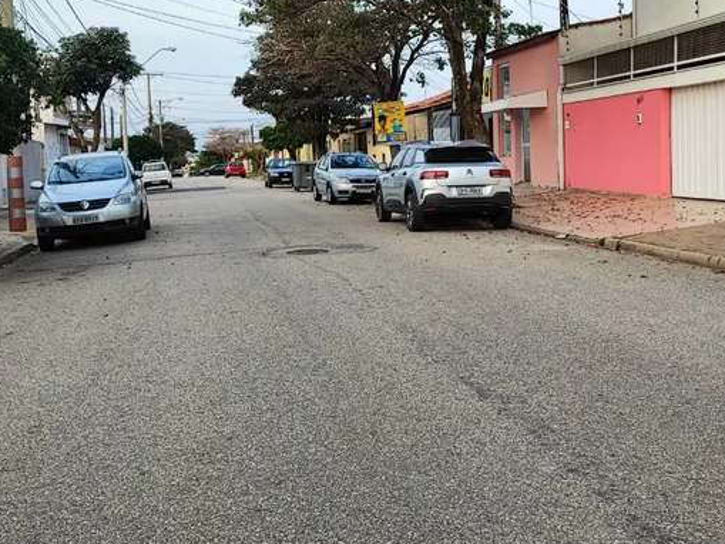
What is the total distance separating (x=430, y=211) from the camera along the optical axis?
15028mm

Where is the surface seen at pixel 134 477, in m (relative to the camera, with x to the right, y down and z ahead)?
(-1.07, 0.96, 4.20)

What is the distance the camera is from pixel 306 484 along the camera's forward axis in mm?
3990

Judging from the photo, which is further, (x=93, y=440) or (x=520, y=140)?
(x=520, y=140)

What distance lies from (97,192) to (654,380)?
12.0 meters

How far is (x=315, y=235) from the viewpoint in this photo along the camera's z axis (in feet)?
50.7

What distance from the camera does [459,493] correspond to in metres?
3.82

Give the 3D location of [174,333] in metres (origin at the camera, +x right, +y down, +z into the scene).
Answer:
(-1.58, 0.51, 7.42)

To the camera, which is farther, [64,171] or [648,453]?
[64,171]

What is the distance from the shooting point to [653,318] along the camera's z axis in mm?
7398

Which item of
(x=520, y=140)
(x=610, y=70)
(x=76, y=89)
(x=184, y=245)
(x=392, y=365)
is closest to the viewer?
(x=392, y=365)

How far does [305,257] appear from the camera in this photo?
12.3 meters

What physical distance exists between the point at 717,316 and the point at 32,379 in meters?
5.54

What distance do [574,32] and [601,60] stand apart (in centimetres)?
208

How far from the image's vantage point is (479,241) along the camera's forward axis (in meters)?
13.9

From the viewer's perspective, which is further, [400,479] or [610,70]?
[610,70]

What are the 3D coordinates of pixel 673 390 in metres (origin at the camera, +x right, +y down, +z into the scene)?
(1.89, 0.72, 5.21)

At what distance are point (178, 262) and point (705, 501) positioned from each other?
9.63 meters

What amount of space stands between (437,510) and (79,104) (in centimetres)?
4890

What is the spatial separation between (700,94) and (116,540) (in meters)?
16.2

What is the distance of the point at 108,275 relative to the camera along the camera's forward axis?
452 inches

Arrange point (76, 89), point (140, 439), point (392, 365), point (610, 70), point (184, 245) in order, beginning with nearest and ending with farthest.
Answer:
point (140, 439), point (392, 365), point (184, 245), point (610, 70), point (76, 89)

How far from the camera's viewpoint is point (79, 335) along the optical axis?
7.64m
